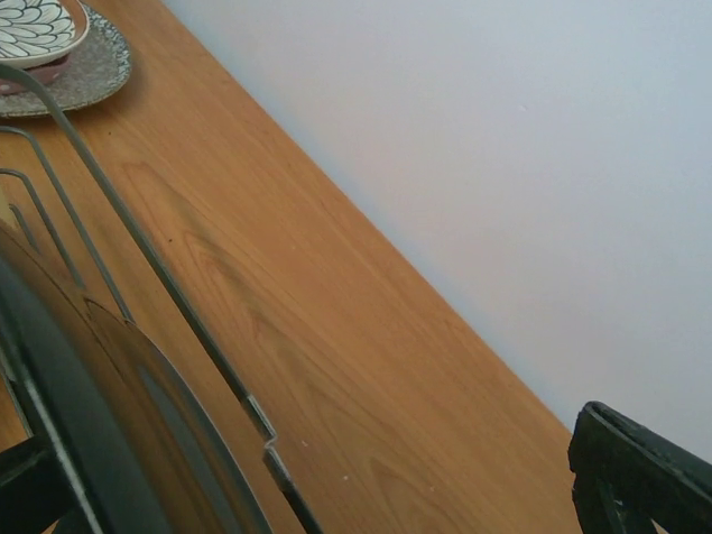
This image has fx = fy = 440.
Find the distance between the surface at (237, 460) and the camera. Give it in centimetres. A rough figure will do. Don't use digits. twenty-seven centimetres
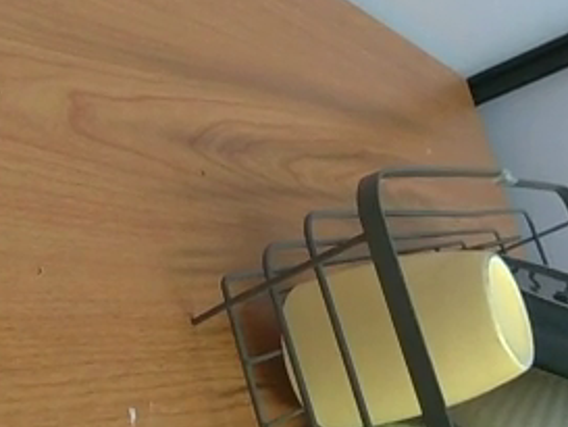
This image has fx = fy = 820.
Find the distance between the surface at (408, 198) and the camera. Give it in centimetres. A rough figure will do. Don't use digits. seventy centimetres
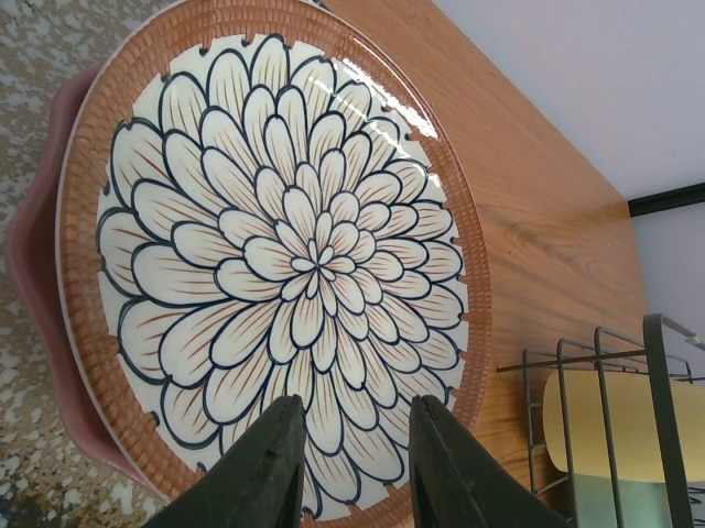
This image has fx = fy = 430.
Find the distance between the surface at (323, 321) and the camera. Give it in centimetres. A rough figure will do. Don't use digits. nineteen centimetres
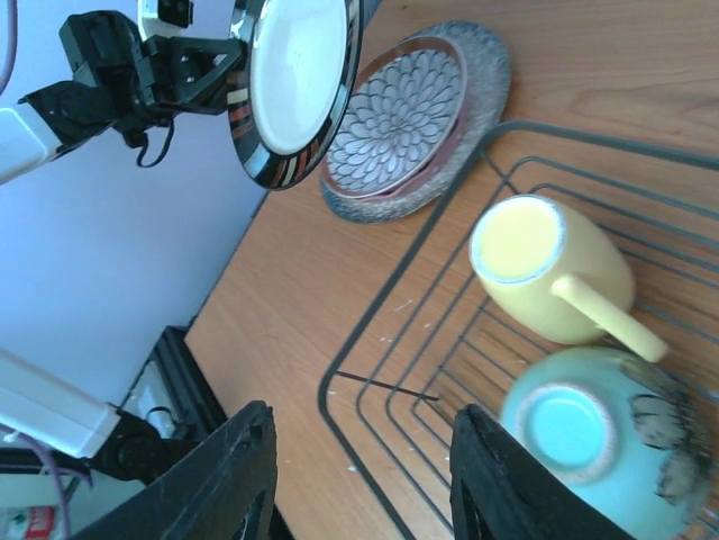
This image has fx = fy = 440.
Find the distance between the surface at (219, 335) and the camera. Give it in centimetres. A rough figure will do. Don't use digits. sixty-seven centimetres
